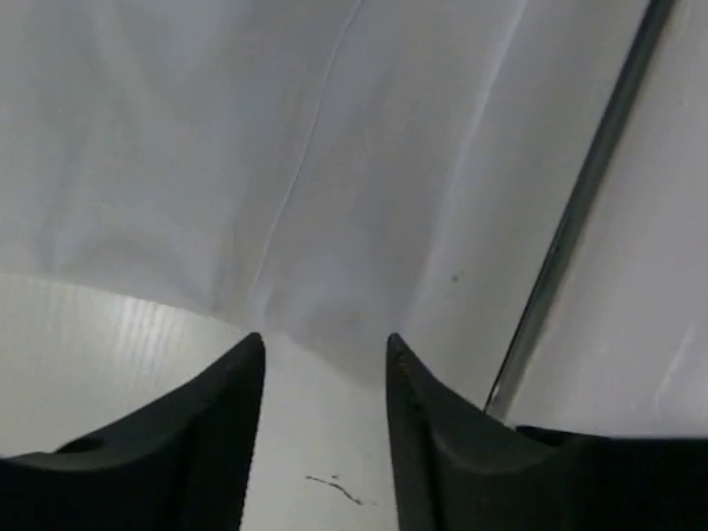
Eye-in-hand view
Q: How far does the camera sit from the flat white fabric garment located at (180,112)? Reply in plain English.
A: Depth: 9.1 in.
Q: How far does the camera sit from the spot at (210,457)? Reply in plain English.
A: Depth: 3.5 in.
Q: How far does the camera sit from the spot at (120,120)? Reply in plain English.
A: Depth: 8.9 in.
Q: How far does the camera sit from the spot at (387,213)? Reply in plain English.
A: Depth: 10.3 in.
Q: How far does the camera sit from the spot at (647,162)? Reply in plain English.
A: Depth: 10.9 in.
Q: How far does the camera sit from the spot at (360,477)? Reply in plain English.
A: Depth: 12.1 in.
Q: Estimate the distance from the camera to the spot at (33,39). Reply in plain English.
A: 8.4 in, roughly.
